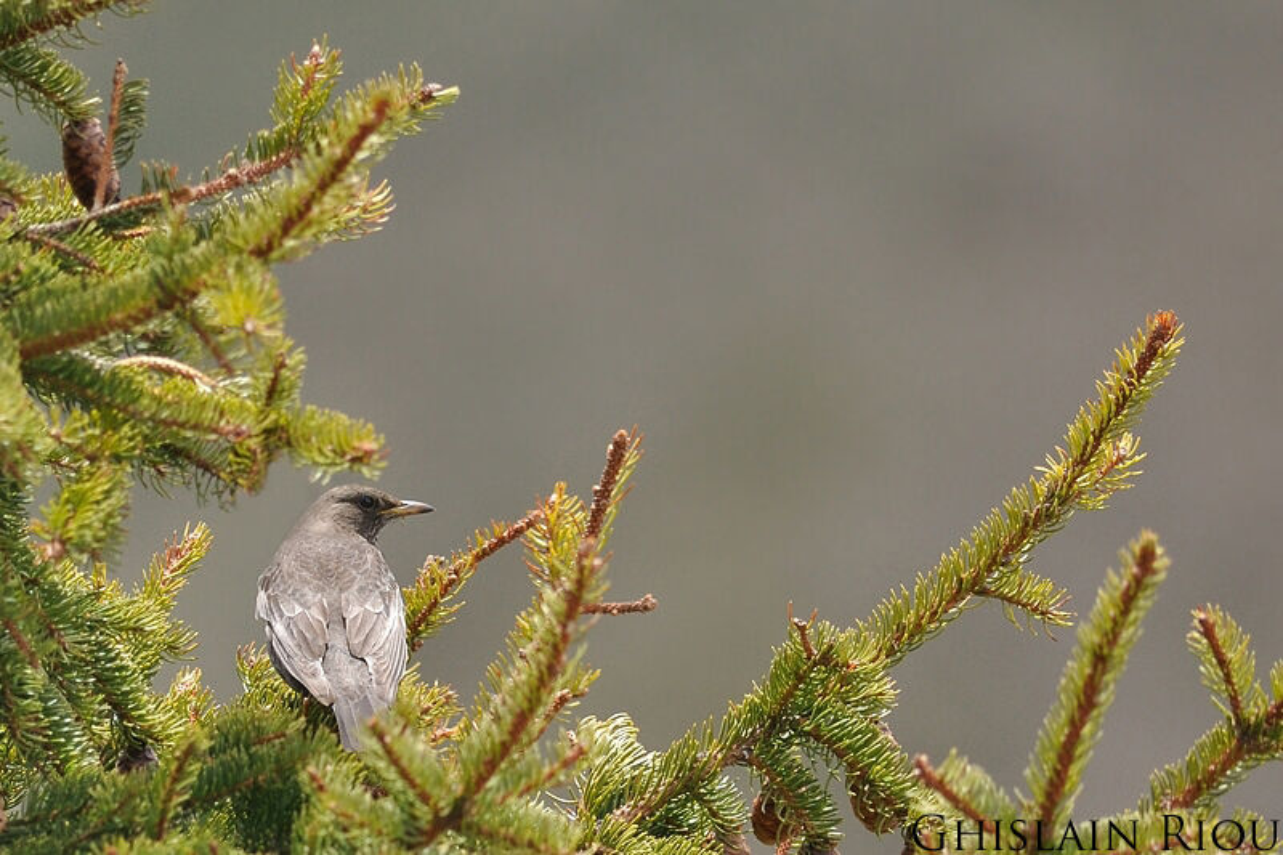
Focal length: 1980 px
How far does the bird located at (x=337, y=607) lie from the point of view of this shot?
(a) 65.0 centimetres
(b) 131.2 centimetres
(b) 131.2 centimetres
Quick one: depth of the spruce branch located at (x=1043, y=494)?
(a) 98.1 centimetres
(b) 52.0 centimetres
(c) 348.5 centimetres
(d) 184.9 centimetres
(a) 98.1 centimetres
